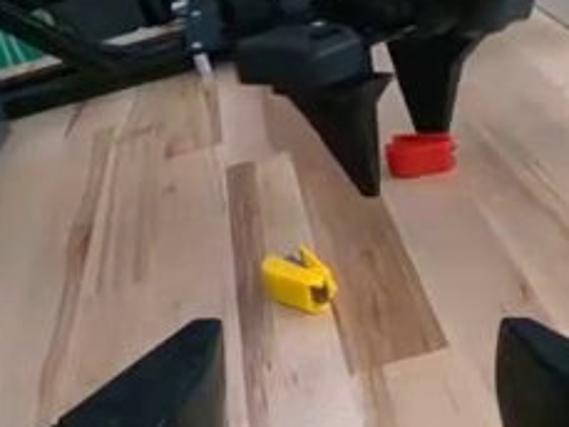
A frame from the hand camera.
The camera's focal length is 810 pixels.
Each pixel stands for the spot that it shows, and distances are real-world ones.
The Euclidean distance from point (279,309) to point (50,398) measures 0.11 m.
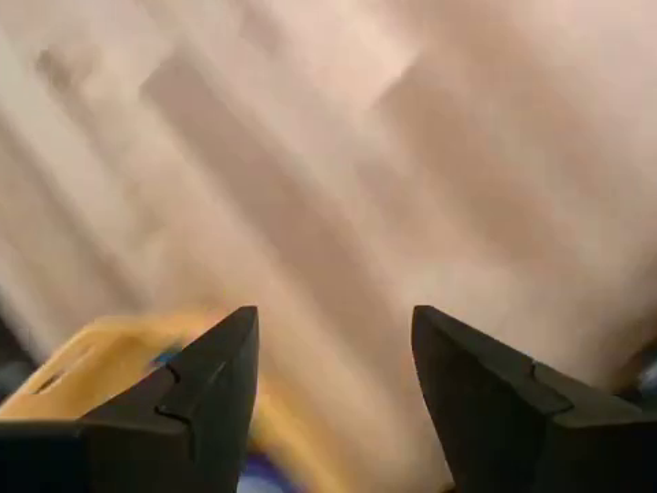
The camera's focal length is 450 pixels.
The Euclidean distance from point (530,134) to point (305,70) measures 0.12 m.
